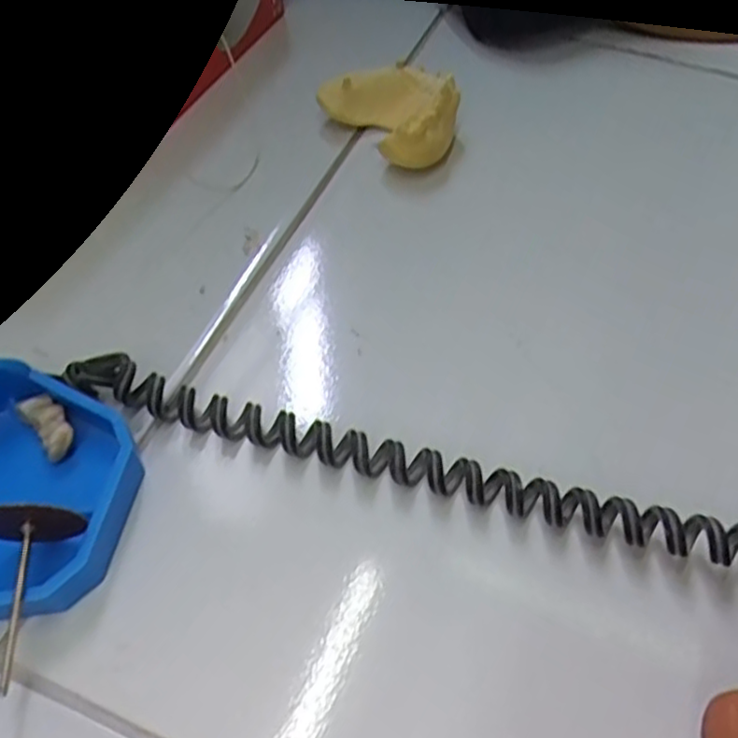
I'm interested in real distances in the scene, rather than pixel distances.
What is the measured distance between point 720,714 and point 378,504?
10.9 centimetres

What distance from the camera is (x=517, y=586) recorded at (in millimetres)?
211

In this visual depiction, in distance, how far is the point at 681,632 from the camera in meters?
0.202

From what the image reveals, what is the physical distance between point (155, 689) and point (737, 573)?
17.9 cm

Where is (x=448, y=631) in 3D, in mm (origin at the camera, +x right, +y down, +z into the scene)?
(24, 78, 202)

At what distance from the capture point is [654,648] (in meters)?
0.200

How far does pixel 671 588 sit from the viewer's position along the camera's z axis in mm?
209

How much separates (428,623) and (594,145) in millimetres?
350

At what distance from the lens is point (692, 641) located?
0.658ft

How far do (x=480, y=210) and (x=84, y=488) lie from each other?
44.0 centimetres

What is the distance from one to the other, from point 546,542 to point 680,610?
43 millimetres

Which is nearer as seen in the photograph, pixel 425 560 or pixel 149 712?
pixel 149 712

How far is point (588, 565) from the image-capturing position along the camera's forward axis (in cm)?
21.4

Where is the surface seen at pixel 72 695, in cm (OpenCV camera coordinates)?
(-8.3, 9.1, 18.9)

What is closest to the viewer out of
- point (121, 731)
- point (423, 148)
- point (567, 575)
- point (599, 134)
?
point (121, 731)

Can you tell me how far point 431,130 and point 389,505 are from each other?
0.175 metres

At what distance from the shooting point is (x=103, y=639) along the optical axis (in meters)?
0.198

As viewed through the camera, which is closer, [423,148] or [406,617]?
[406,617]

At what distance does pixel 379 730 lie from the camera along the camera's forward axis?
18.6 cm

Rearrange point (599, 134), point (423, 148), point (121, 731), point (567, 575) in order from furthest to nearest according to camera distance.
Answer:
point (599, 134) → point (423, 148) → point (567, 575) → point (121, 731)

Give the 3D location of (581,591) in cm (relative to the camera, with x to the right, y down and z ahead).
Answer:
(6.6, 6.9, 21.0)

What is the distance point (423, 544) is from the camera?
0.216m

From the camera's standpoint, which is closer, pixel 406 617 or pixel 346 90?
pixel 406 617
